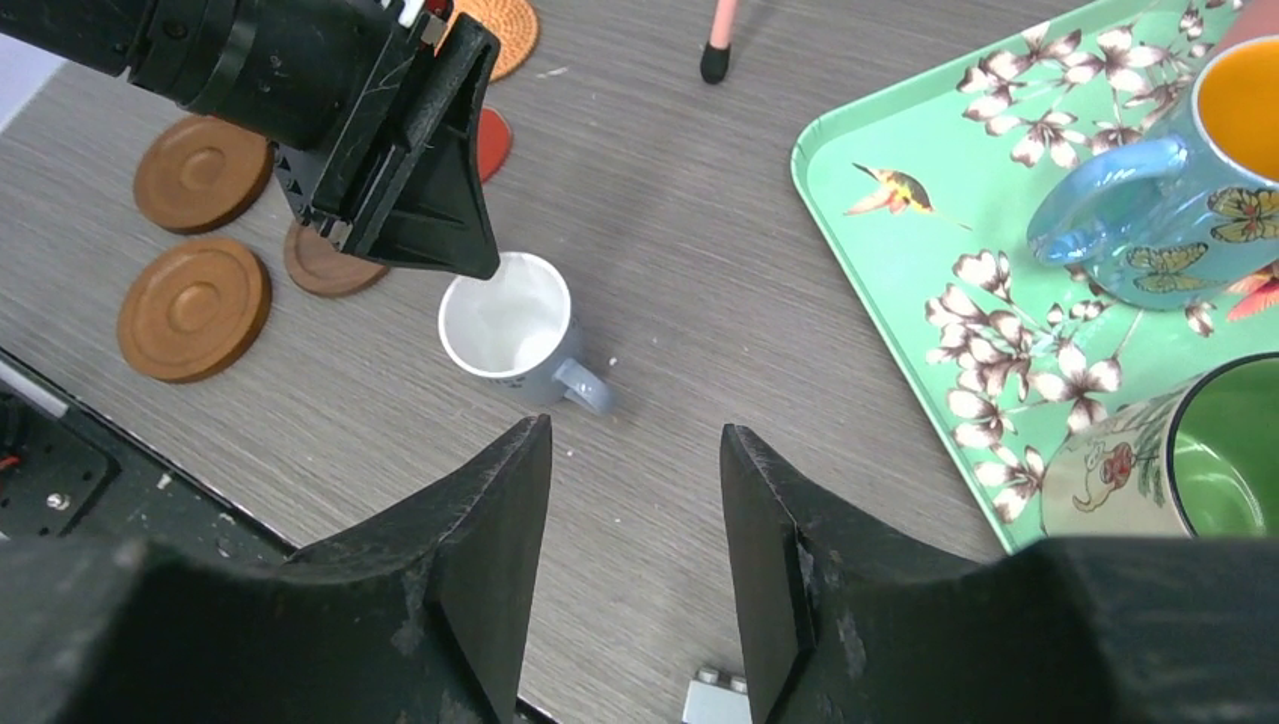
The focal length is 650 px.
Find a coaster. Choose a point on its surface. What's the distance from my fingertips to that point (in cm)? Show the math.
Where the fingertips would meet: pixel (629, 438), depth ≈ 14.9 cm
Coaster: pixel (198, 300), depth ≈ 45.8 cm
Ahead = object depth − fingertip depth = 45.8 − 14.9 = 30.9 cm
Right of the fingertips ≈ -31.2 cm
Down from the fingertips ≈ -6.2 cm
Total distance = √(ahead² + right² + down²) = √(30.9² + (-31.2)² + (-6.2)²) = 44.3 cm
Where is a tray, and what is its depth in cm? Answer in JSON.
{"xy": [1023, 353], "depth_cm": 36.9}
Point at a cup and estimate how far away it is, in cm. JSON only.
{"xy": [509, 323], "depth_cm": 36.5}
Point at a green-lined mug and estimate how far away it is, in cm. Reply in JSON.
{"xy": [1165, 471], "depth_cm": 23.8}
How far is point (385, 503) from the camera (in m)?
0.40
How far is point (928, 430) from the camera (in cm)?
36.7
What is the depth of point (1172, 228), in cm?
30.4
